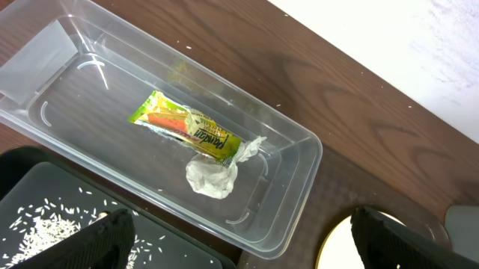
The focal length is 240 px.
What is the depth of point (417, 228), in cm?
37.9
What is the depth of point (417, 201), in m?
0.40
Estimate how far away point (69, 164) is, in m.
0.28
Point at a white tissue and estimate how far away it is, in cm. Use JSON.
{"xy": [212, 178], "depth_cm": 28.5}
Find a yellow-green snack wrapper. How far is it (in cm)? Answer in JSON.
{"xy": [175, 120], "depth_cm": 30.1}
